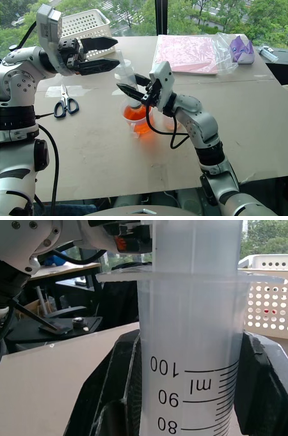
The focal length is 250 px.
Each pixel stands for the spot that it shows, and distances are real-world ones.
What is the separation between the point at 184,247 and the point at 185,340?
0.026m

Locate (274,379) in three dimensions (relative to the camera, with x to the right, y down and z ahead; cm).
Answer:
(3.3, 1.3, 6.3)

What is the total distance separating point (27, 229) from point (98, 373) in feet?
0.587

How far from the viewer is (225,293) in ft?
0.229

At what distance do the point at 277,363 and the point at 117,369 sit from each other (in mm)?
44

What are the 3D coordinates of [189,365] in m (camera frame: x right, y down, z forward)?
(0.014, 0.011, 0.075)

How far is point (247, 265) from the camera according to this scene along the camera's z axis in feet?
1.696

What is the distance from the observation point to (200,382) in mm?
76

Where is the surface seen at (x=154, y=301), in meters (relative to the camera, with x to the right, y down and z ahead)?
(0.003, -0.008, 0.075)

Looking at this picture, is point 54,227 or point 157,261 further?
point 54,227

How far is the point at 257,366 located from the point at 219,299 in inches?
0.84

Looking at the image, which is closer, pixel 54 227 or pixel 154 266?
pixel 154 266

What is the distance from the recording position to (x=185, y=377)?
0.076 meters

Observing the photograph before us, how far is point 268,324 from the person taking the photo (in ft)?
1.381

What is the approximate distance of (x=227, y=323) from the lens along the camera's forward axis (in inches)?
2.85

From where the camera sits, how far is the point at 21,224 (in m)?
0.201

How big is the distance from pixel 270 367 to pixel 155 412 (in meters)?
0.040

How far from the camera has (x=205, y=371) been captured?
0.075m

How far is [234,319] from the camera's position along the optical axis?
0.074m
